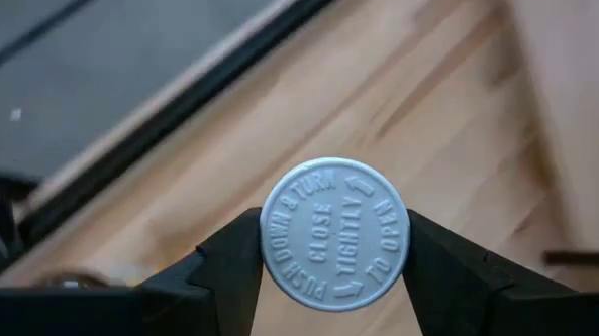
what's the real distance the point at (22, 137) to the point at (167, 31)
[m]
They're about 0.68 metres apart.
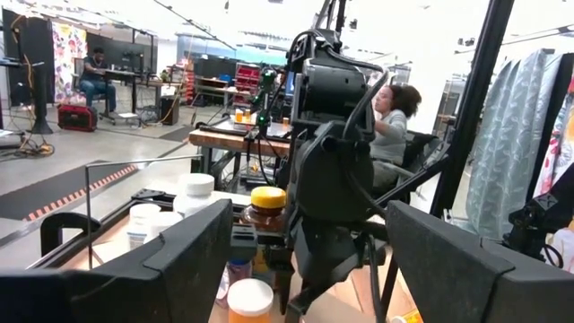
what's the real distance the point at (81, 129) to the point at (511, 205)
[m]
They're about 5.45 metres apart.
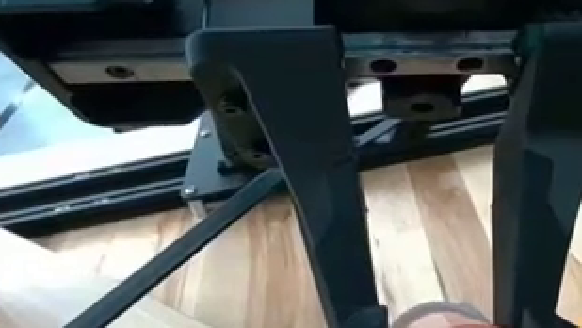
what's the real distance the point at (51, 236) to the point at (317, 121)
[m]
They're about 0.51 metres apart.
